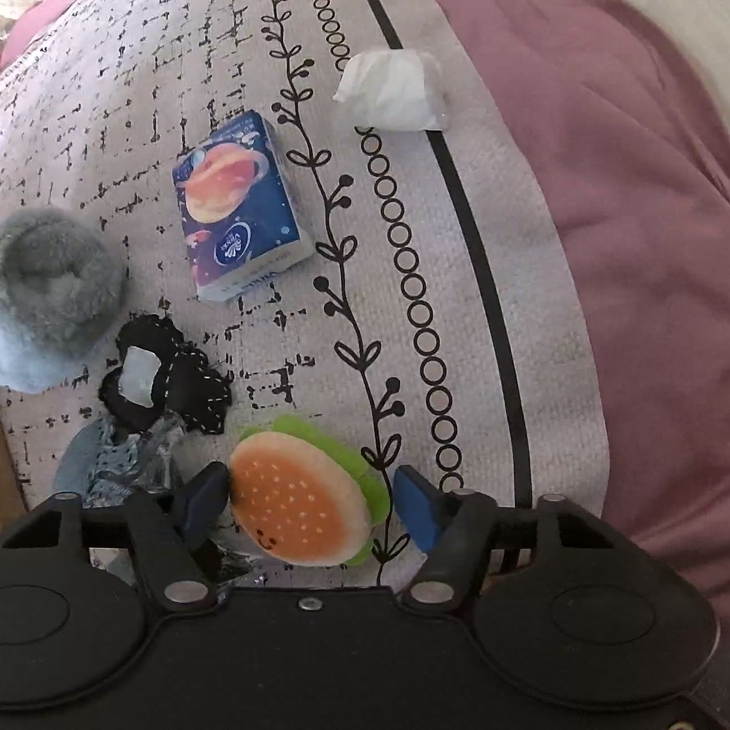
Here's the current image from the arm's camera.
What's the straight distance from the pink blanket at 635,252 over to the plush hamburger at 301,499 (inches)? Close to 5.4 inches.
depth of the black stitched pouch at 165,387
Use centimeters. Roughly 17.0 centimeters from the viewpoint.
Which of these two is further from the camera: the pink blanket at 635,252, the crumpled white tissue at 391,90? The crumpled white tissue is deeper.
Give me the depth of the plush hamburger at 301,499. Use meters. I'd say 0.117 meters.
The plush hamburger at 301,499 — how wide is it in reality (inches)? My estimate is 2.0 inches.
